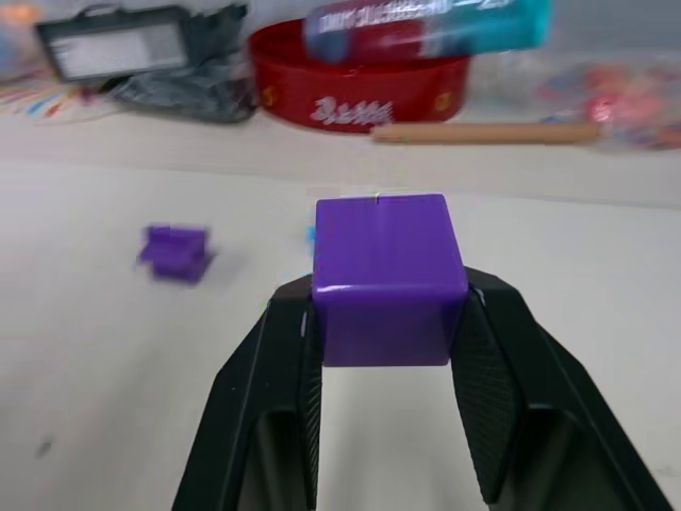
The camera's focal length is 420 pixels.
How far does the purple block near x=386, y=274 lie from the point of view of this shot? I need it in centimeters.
Depth: 7.8 centimeters.
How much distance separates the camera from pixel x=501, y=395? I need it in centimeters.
I'd say 6.2 centimeters.
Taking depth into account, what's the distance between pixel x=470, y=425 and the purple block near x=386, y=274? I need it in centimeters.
Somewhere around 3.0 centimeters.
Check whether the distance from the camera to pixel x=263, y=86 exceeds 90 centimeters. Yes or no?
No.
